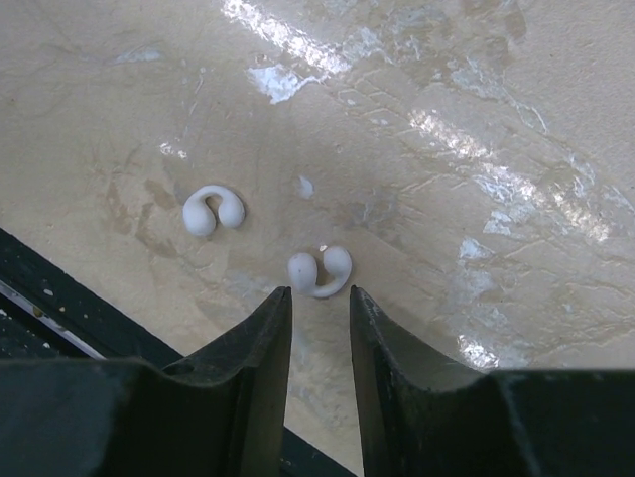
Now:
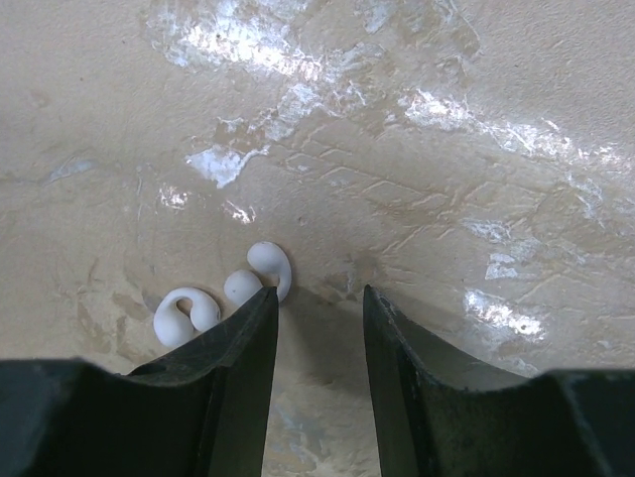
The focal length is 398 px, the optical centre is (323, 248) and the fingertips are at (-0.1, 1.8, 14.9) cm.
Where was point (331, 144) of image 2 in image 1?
[380, 87]
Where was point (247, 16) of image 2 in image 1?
out of view
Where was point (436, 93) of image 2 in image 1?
[481, 63]
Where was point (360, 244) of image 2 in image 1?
[384, 179]
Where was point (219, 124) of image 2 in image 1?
[287, 47]
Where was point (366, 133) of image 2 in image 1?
[413, 84]
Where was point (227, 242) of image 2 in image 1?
[266, 153]
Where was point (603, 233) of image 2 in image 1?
[587, 212]
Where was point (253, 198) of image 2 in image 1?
[300, 119]
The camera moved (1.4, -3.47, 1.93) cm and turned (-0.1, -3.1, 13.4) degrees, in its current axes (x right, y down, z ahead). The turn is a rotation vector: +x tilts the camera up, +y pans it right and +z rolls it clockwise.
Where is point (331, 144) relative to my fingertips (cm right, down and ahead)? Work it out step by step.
Same point in image 1: (380, 87)
Lens distortion: small
With the camera's turn undone = (380, 87) rotated by (0.1, 3.1, -13.4) degrees = (363, 74)
Disparity in y = 74 - 144 = -70 px
Pixels from centre = 74 - 248 = -174 px
Depth = (focal length × move down - pixels from centre × move ahead) / disparity = (398 × (-3.47) - (-174) × 1.93) / (-70) = (-1381.06 - (-335.82)) / (-70) = -1045.24 / (-70) = 14.9 cm
Right of the camera = (x - centre x) × depth / focal length = (331 - 323) × 14.9 / 398 = 0.3 cm
Down from the camera = (y - centre y) × depth / focal length = (144 - 248) × 14.9 / 398 = -3.9 cm
From the fingertips = (right, down, depth) - fingertips = (0.3, -3.9, 14.9) - (-0.1, 1.8, 14.9) = (0.4, -5.7, 0.0) cm
Would the fingertips close on that exact spot? no
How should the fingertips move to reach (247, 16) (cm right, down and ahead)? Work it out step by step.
Same point in image 1: out of view, so can't triangulate
Estimated depth ≈ 14.3 cm
Right of the camera = (x - centre x) × depth / focal length = (247 - 323) × 14.3 / 398 = -2.7 cm
Down from the camera = (y - centre y) × depth / focal length = (16 - 248) × 14.3 / 398 = -8.3 cm
From the fingertips = (right, down, depth) - fingertips = (-2.7, -8.3, 14.3) - (-0.1, 1.8, 14.9) = (-2.6, -10.1, -0.6) cm
Would the fingertips close on that exact spot? no
